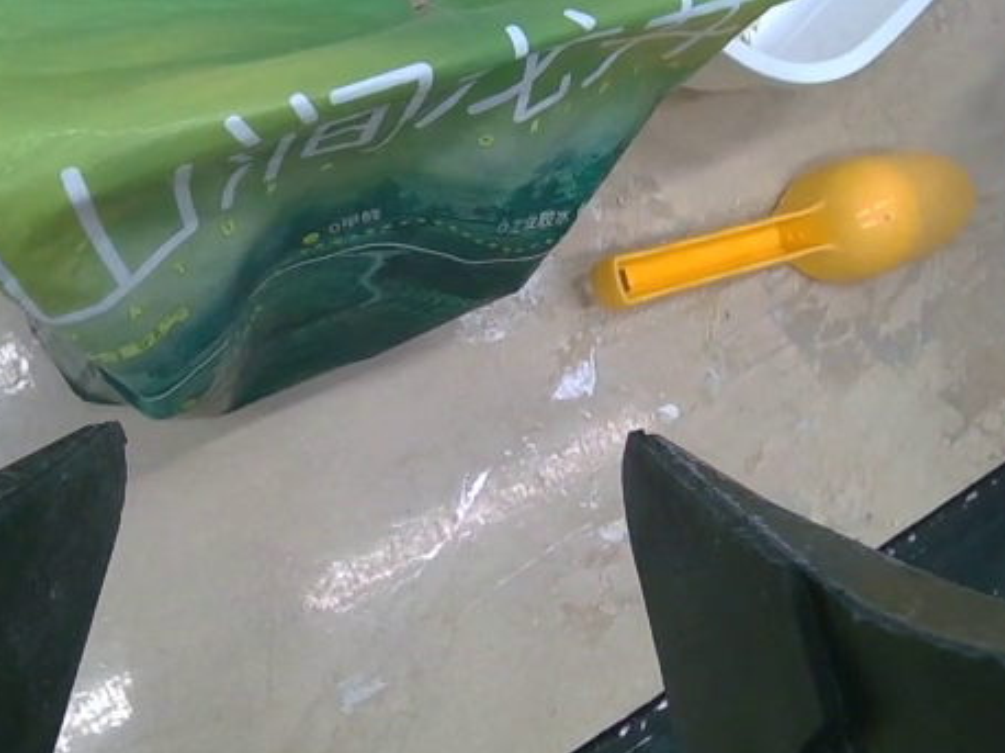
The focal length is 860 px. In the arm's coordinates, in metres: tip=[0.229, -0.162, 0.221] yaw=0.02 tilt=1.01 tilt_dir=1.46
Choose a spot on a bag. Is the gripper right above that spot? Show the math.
Bag: at (154, 104)
Going straight down, the gripper lands at: (282, 440)
Error right in the image ≈ -0.040 m
Error up in the image ≈ 0.060 m
Image right, in the arm's axes = (cos(yaw), sin(yaw)) = (cos(0.02), sin(0.02)) = (1.000, 0.020)
Image up, in the arm's axes = (-sin(yaw), cos(yaw)) = (-0.020, 1.000)
Move = error right · image right + error up · image up = -0.040 · (1.000, 0.020) + 0.060 · (-0.020, 1.000) = (-0.041, 0.059) m
New position = tip + move = (0.229, -0.162) + (-0.041, 0.059) = (0.188, -0.103) m
Distance to move = √((-0.041)² + 0.059²) = 0.072 m
Lined up (within 0.02 m)? 0.072 ≥ 0.02, so no
